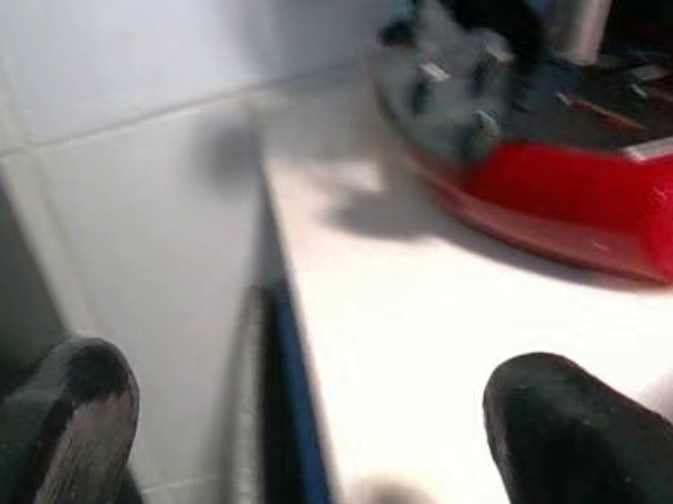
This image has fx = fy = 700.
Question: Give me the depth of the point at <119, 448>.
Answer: 9.1 centimeters

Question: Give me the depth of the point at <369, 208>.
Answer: 34.2 centimeters

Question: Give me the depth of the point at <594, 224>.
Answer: 23.7 centimeters

